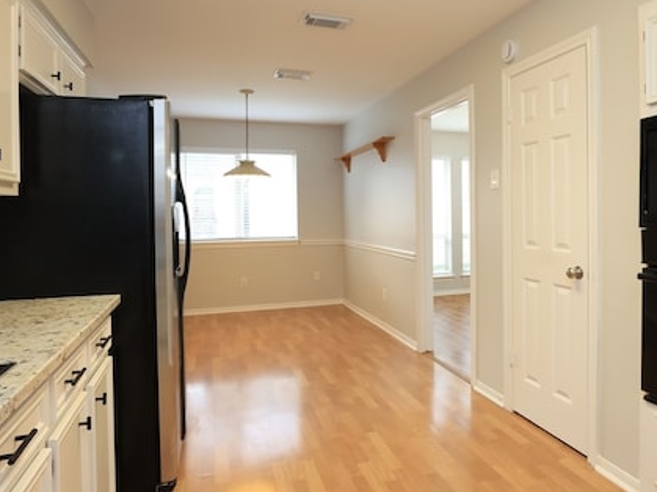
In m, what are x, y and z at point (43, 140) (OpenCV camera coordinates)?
(-1.19, -0.45, 2.20)

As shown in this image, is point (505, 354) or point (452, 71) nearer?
point (505, 354)

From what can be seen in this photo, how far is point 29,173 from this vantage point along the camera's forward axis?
220 centimetres

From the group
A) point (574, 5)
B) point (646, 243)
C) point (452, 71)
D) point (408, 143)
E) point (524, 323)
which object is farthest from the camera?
point (408, 143)

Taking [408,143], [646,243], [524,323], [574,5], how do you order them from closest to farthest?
[646,243], [574,5], [524,323], [408,143]

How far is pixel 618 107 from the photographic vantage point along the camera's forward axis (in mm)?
2135

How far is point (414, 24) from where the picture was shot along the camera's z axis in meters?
3.12

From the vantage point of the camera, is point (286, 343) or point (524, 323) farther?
point (286, 343)

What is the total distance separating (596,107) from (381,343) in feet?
10.3

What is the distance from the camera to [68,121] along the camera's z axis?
7.27 ft

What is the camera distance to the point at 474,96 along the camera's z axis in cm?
338

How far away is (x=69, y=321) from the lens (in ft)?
5.92

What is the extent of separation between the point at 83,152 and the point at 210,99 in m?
3.39

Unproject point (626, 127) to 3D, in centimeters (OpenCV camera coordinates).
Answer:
(138, -55, 210)

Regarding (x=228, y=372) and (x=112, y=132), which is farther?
(x=228, y=372)

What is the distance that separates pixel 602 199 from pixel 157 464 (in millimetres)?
2427

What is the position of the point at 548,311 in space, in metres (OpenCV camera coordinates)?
(1.26, 0.37, 2.72)

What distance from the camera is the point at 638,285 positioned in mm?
2084

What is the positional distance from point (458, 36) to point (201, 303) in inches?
182

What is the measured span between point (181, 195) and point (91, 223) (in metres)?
0.50

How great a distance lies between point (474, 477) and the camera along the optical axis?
7.90 feet

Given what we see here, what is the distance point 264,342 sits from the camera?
16.7 feet

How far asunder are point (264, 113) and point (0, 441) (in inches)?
210
